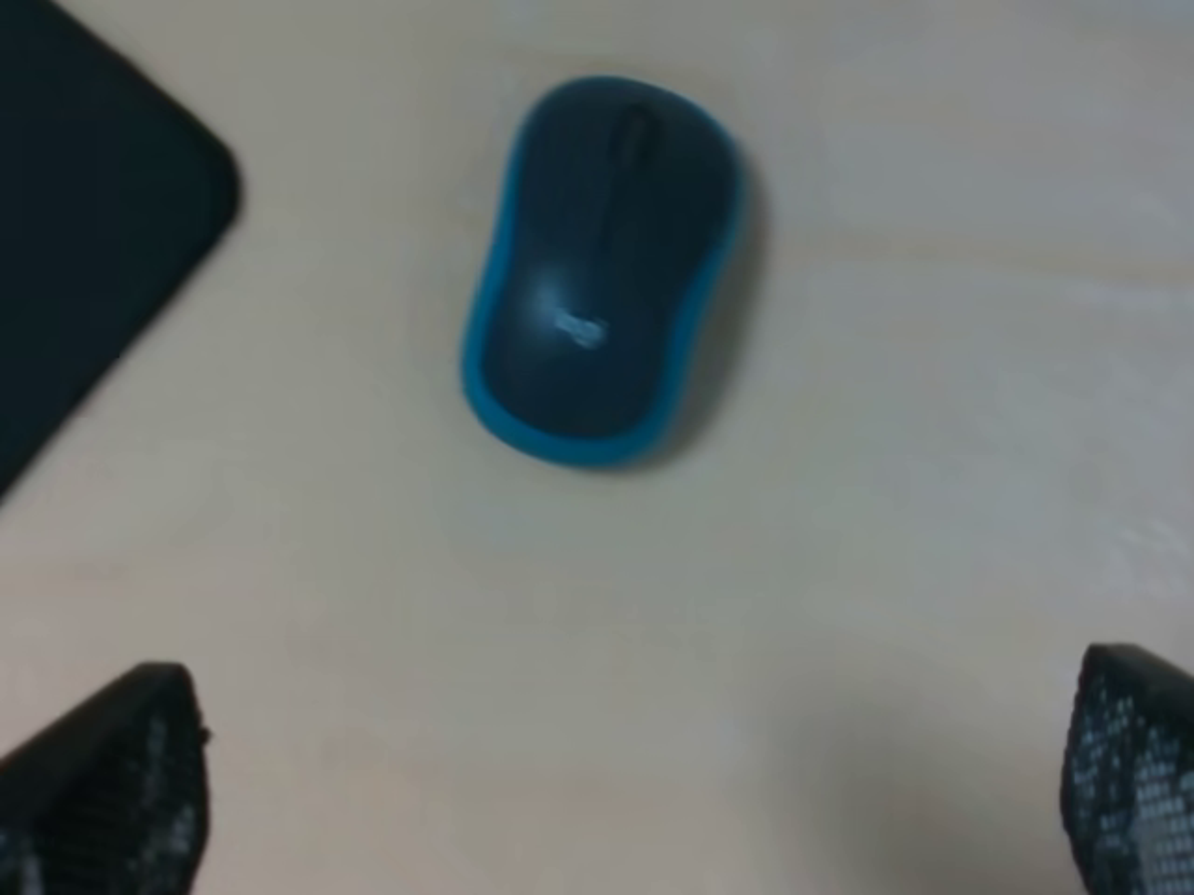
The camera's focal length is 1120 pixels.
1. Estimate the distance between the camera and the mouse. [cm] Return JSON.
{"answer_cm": 26.7}
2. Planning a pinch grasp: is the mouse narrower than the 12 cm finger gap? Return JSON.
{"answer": true}
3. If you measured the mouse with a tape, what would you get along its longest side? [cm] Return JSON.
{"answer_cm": 9.6}
